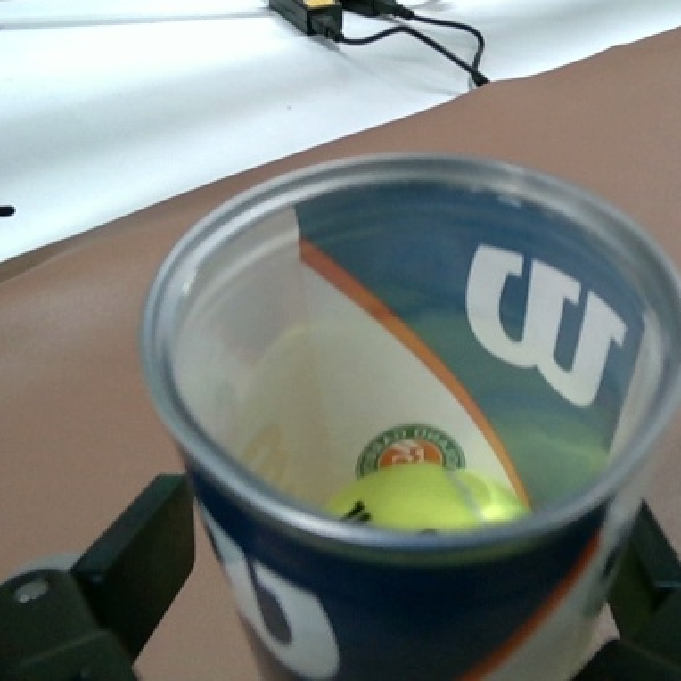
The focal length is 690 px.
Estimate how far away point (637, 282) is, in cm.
12.8
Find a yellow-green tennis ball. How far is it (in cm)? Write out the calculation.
Position in the image: (418, 498)
Edge pixels: (336, 496), (516, 496)
Size in pixels = 516 - 336 = 180 px
Physical size ~ 4.5 cm
Depth = focal length * physical size / size in pixels = 690 * 4.5 / 180 = 17.2 cm
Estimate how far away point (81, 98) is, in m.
0.595
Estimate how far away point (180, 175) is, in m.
0.513
